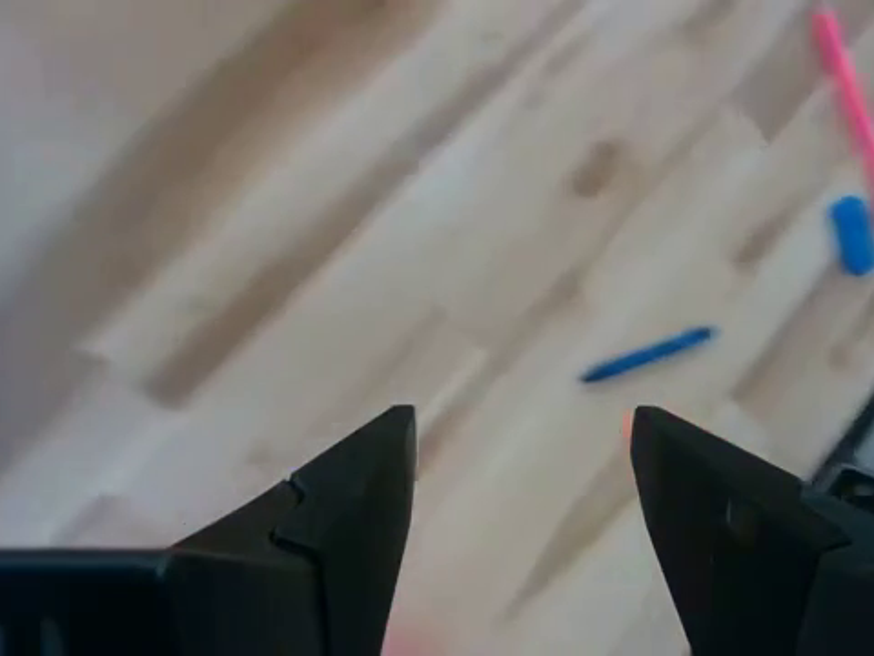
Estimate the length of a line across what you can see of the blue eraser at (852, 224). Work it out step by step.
True size ≈ 5.1 cm
Edges: (846, 198), (863, 274)
Apparent size = √((863 − 846)² + (274 − 198)²) = 78 px
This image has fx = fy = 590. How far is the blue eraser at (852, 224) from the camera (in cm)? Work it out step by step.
Depth = focal length × true size / apparent size = 590 × 5.1 / 78 = 38.6 cm
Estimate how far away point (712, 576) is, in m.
0.079
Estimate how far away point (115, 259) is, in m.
0.236
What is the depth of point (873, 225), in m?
0.390
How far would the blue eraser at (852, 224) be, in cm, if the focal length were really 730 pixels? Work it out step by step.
Depth = focal length × true size / apparent size = 730 × 5.1 / 78 = 47.7 cm
